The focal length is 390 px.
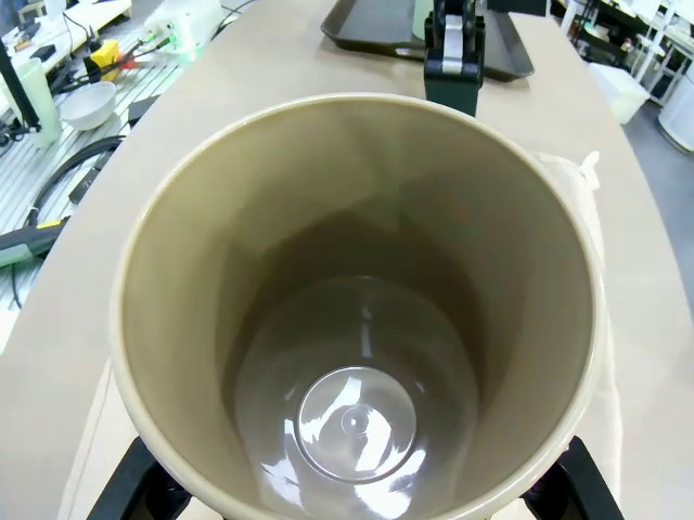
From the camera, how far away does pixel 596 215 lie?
31.1 centimetres

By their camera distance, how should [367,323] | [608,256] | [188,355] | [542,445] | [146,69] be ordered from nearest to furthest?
[542,445] → [188,355] → [367,323] → [608,256] → [146,69]

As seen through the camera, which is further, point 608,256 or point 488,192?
point 608,256

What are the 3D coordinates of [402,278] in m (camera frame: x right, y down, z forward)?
(0.019, 0.004, 0.148)

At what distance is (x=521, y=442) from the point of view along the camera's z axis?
0.243 ft

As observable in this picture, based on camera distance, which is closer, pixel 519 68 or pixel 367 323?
pixel 367 323

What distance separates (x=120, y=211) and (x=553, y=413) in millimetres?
339

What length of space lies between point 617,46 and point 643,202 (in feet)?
8.975

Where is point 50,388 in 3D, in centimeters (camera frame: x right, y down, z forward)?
(-21.4, 8.4, 21.0)

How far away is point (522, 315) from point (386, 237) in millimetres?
54

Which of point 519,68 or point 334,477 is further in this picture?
point 519,68

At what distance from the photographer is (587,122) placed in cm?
41.5

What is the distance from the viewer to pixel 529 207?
91 mm

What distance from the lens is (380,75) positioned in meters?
0.422

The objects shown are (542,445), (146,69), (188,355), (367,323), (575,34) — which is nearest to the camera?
(542,445)

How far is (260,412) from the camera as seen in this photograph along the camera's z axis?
0.136m

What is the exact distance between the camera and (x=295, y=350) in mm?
150

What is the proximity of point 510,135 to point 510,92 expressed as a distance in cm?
9.8

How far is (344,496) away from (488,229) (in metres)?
0.104

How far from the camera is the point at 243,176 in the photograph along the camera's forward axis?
10.4 cm

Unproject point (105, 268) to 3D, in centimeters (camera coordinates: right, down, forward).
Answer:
(-19.3, -0.1, 26.6)

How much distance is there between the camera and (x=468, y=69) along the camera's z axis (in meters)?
0.166

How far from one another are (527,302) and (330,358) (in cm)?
8.4
